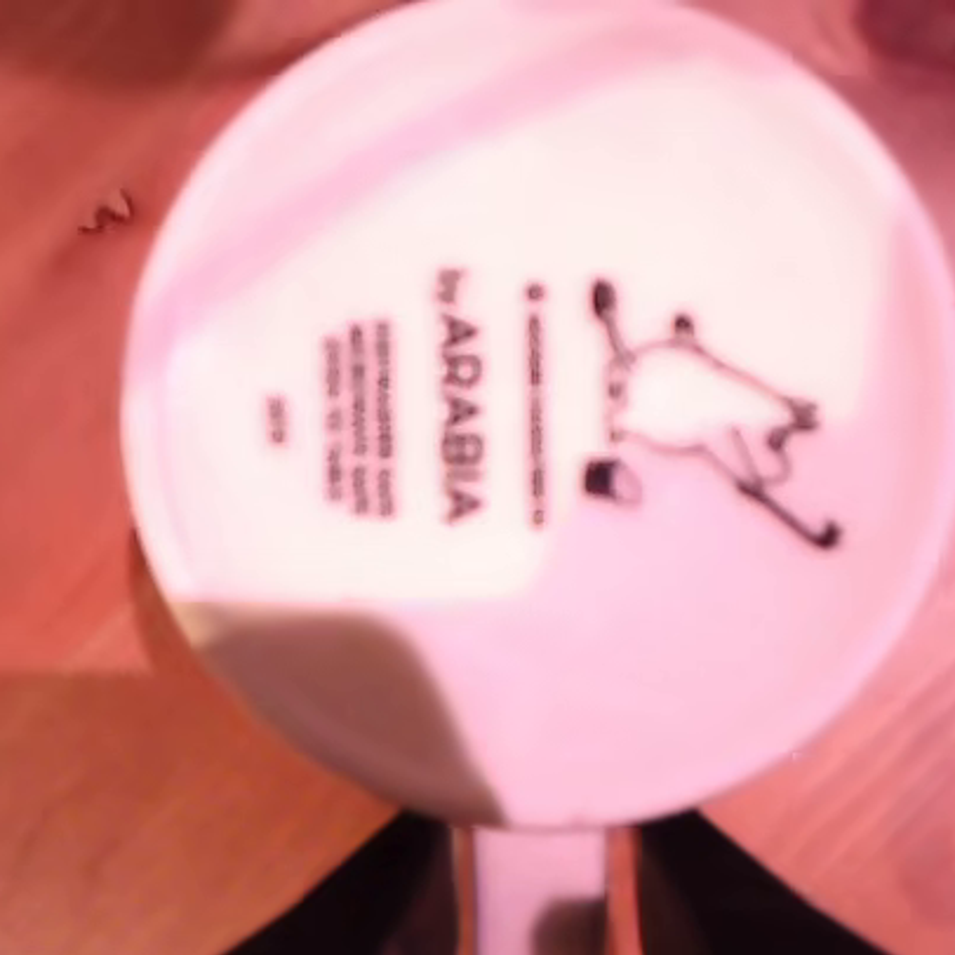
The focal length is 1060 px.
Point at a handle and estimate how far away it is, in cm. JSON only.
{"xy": [539, 930], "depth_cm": 10.5}
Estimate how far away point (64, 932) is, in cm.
16.8
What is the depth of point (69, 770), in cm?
16.8
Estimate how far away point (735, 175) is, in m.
0.09
